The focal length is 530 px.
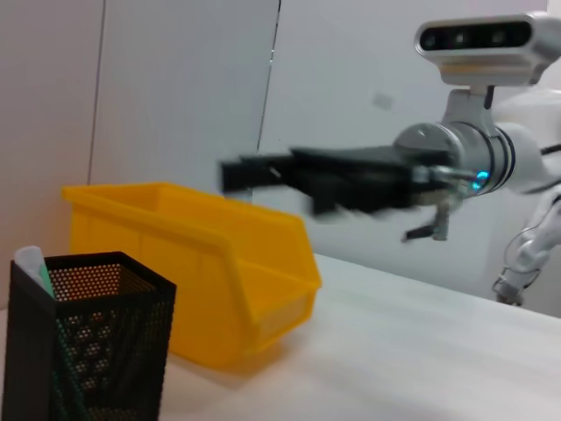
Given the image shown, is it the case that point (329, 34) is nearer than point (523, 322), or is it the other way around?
point (523, 322)

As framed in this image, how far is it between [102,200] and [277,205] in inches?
19.07

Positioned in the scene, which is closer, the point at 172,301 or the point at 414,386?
the point at 172,301

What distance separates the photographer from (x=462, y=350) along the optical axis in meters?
0.583

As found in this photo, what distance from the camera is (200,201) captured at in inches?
22.68

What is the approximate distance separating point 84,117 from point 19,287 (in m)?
0.275

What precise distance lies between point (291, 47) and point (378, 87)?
158mm

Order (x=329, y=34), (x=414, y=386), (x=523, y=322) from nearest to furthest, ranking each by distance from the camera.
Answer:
(x=414, y=386)
(x=523, y=322)
(x=329, y=34)

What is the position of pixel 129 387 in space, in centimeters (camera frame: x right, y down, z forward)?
(-8.5, 10.1, 31.3)

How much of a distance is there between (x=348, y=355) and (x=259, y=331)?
0.138 meters

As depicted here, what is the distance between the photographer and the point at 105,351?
0.296 meters

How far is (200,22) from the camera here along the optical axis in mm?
684

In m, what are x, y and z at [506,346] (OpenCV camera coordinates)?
(0.265, 0.153, 0.619)

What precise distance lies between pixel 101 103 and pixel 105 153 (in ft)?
0.177

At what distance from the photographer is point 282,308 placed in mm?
460

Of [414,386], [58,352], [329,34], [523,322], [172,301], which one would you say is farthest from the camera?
[329,34]

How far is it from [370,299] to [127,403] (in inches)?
17.31

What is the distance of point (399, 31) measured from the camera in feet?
2.719

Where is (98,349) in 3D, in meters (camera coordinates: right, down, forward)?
(-0.096, 0.074, 0.292)

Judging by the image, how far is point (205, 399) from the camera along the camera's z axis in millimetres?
406

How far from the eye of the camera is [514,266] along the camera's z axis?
1.901 meters

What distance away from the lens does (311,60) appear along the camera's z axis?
0.875m
